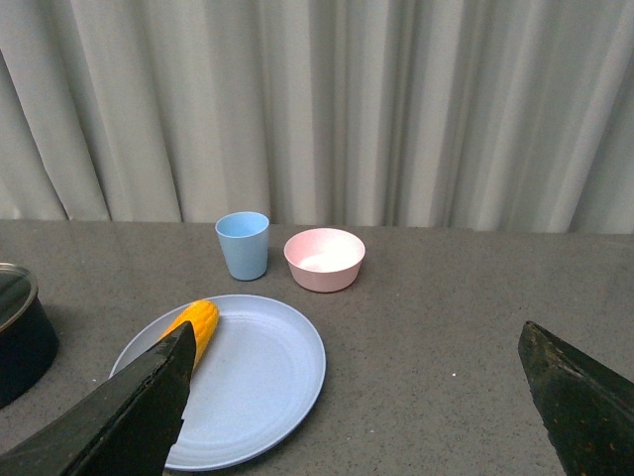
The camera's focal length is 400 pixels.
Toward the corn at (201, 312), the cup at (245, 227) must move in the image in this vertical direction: down.
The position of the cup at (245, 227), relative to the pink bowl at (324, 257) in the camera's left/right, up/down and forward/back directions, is 123 mm to the left, 47 mm up and 24 mm back.
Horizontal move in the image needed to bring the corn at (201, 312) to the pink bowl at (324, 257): right.
